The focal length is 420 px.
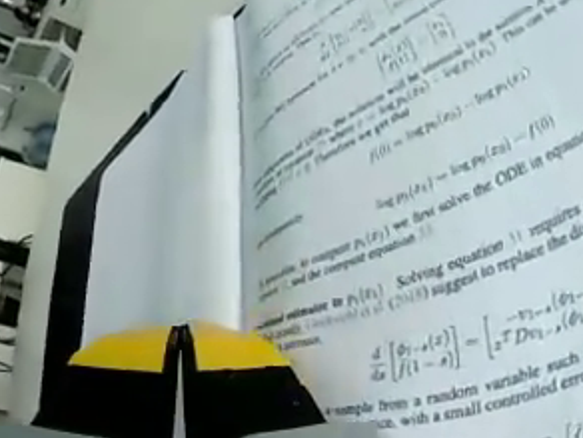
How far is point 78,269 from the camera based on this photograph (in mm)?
296

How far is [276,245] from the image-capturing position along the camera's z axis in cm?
12.3

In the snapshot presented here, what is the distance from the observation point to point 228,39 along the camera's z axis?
17.7cm

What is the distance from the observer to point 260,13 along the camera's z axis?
0.160 meters

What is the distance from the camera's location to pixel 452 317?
0.080 m

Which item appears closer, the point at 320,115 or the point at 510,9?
the point at 510,9

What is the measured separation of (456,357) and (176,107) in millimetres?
188

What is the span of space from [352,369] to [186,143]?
13.1 cm

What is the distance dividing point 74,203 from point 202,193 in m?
0.257

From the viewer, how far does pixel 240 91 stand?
16.5 cm

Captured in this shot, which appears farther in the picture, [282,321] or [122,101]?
[122,101]

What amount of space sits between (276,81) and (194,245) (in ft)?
0.218

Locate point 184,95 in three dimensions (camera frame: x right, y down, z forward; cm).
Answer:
(-5.4, -6.3, 20.4)

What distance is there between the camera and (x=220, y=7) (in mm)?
218

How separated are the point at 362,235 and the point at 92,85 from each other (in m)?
0.443

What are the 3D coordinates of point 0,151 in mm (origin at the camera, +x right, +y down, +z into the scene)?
(-2821, -597, 3386)

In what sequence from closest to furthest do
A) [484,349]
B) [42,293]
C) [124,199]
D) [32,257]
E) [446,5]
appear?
[484,349] < [446,5] < [124,199] < [42,293] < [32,257]

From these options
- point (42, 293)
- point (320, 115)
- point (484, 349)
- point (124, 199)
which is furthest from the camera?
point (42, 293)

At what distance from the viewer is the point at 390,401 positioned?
0.083 meters

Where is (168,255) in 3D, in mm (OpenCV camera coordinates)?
(-52, 16, 175)

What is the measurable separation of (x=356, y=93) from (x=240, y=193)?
0.056 metres

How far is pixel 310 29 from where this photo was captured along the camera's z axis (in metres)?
0.132

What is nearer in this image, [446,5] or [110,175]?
[446,5]
